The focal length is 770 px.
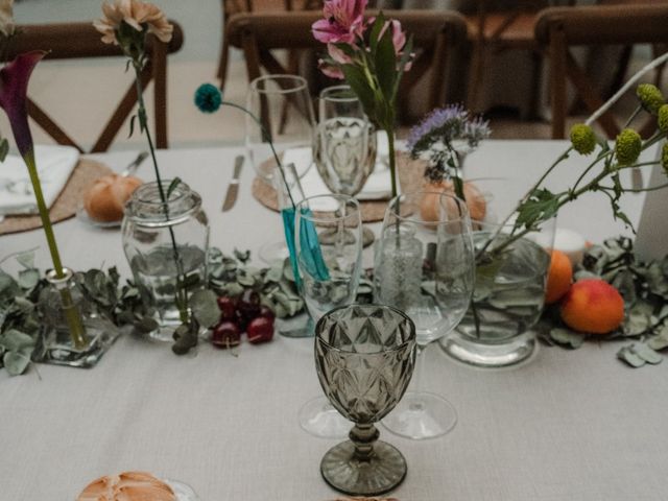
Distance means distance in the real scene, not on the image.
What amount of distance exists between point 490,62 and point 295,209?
2300 mm

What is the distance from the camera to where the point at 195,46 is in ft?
13.9

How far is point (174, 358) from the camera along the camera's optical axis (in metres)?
0.81

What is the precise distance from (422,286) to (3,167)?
77 cm

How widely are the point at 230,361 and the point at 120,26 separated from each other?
1.14ft

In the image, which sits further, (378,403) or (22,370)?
(22,370)

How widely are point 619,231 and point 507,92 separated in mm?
2125

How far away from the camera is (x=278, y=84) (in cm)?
107

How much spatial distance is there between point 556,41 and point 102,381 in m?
1.07

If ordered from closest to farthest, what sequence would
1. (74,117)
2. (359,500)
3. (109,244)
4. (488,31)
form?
(359,500) < (109,244) < (488,31) < (74,117)

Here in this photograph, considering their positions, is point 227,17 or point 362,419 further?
point 227,17

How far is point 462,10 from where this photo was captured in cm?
279

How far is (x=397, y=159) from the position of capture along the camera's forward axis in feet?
3.95

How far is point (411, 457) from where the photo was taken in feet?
2.21

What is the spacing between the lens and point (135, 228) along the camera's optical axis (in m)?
0.83

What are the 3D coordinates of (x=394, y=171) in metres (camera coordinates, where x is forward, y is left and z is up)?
(0.79, -0.06, 0.08)

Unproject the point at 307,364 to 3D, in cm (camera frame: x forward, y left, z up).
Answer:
(79, 3, -12)

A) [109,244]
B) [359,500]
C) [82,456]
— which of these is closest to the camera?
[359,500]

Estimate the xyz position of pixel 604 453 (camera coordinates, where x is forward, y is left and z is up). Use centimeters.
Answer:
(67, -23, -18)

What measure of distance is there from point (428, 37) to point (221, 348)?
2.84 ft

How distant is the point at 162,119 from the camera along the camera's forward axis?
150cm

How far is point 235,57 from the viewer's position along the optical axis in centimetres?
414

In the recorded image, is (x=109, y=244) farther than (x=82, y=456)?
Yes
